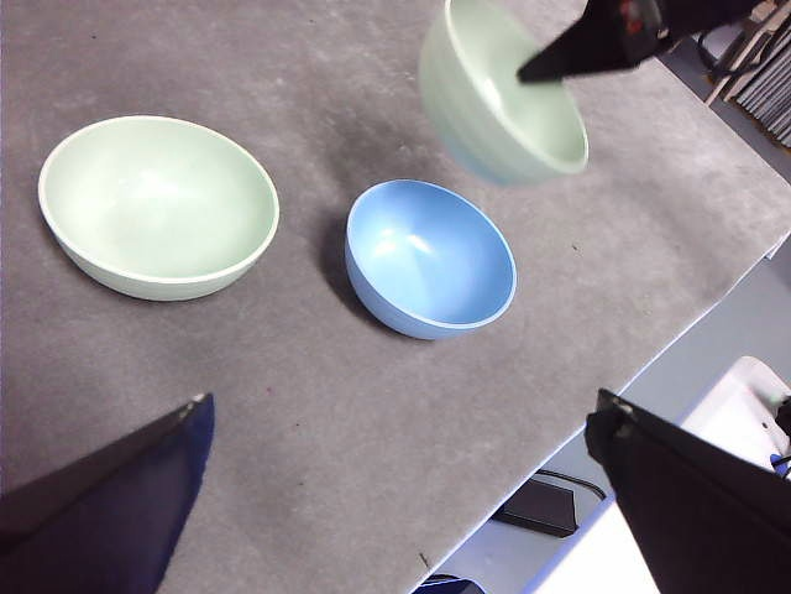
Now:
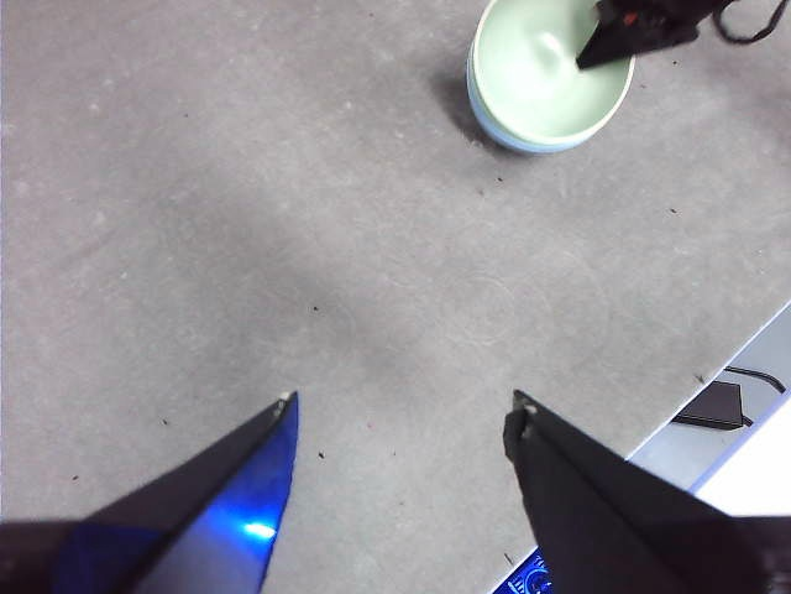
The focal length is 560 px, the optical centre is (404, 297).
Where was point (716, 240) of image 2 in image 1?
[610, 279]
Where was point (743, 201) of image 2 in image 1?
[629, 254]
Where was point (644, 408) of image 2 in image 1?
[559, 413]
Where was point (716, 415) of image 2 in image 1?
[550, 519]
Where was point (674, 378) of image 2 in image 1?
[584, 389]
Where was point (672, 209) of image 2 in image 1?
[574, 247]
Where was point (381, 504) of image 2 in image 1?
[275, 481]
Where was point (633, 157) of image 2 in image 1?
[541, 198]
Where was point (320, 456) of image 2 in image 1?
hidden
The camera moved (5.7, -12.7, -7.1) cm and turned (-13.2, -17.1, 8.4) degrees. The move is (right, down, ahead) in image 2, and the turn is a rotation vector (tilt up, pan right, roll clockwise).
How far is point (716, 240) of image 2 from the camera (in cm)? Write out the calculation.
Match in image 1: (610, 279)
Lens distortion: small
Corrected for the turn = (610, 279) rotated by (13.2, 17.1, -8.4) degrees = (830, 78)
Shift in y = 78 - 240 = -162 px
Pixels from centre = 78 - 297 = -219 px
Depth = (focal length * move down - pixels from centre * move ahead) / shift = (560 * (-12.7) - (-219) * (-7.1)) / (-162) = (-7112 - 1554.9) / (-162) = -8666.9 / (-162) = 53.5 cm
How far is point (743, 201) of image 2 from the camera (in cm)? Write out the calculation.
Match in image 1: (629, 254)
Lens distortion: small
Corrected for the turn = (629, 254) rotated by (13.2, 17.1, -8.4) degrees = (857, 40)
Shift in y = 40 - 201 = -161 px
Pixels from centre = 40 - 297 = -257 px
Depth = (focal length * move down - pixels from centre * move ahead) / shift = (560 * (-12.7) - (-257) * (-7.1)) / (-161) = (-7112 - 1824.7) / (-161) = -8936.7 / (-161) = 55.5 cm
